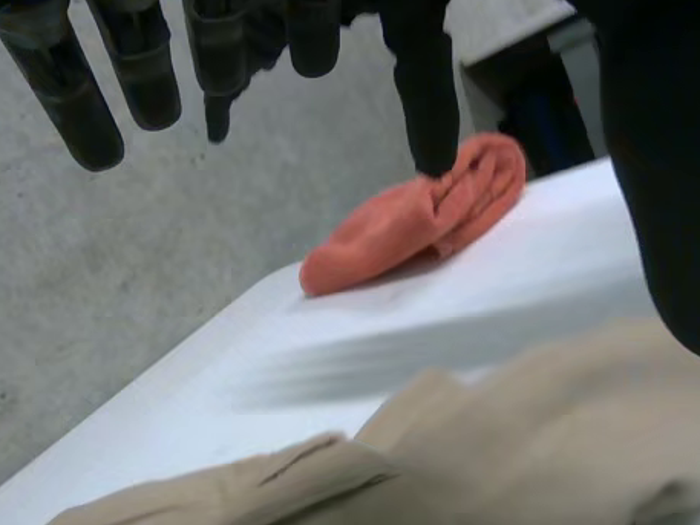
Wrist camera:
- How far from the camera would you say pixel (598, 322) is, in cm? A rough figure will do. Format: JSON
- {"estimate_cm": 34}
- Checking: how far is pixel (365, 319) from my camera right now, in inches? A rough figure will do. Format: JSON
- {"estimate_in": 21}
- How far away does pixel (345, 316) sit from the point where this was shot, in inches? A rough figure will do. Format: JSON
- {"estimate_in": 22}
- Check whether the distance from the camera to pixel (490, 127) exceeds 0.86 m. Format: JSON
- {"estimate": true}
